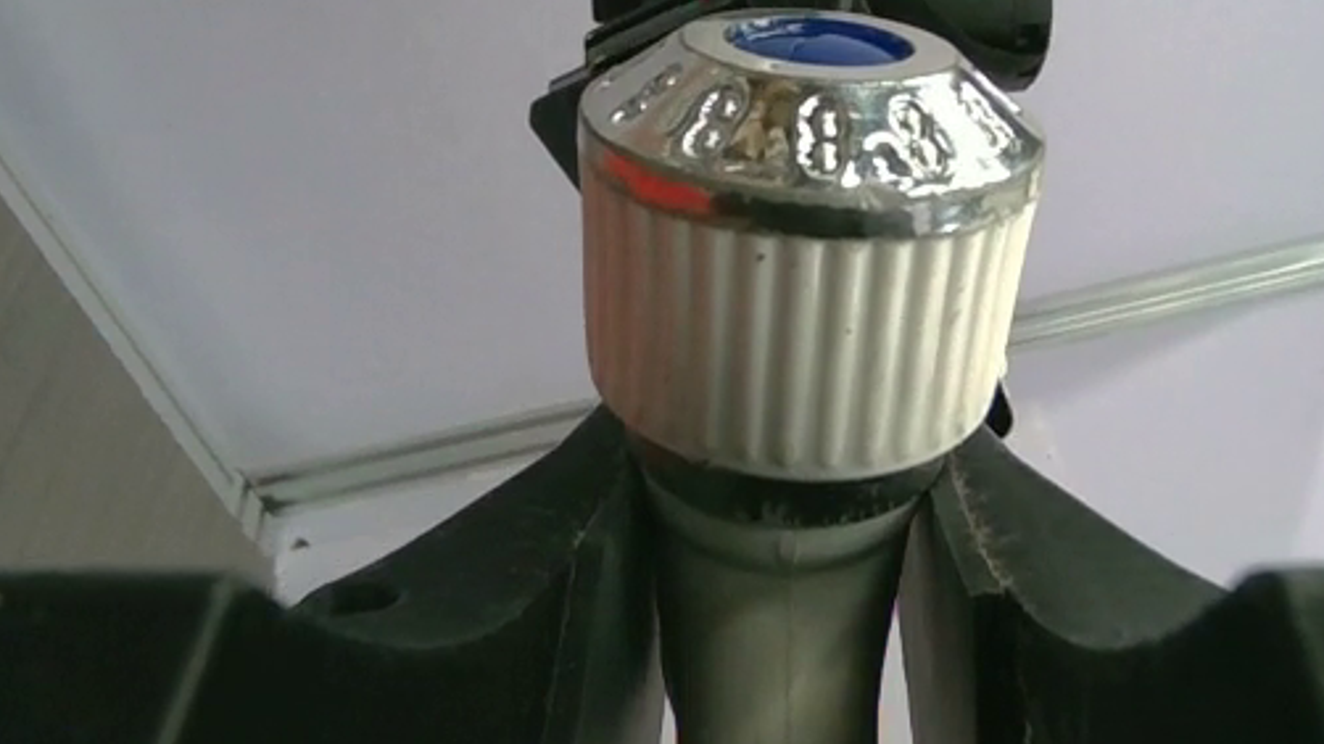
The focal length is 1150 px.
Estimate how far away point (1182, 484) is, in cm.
82.1
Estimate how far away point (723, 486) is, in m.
0.096
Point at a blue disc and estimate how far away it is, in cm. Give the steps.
Pixel: (811, 40)
Opposite edges: (729, 42), (908, 42)
Apparent size = 908 - 729 = 179 px
Real size ≈ 1.6 cm
Distance from the camera = focal length * real size / apparent size = 1150 * 1.6 / 179 = 10.3 cm
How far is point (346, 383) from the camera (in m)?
0.877
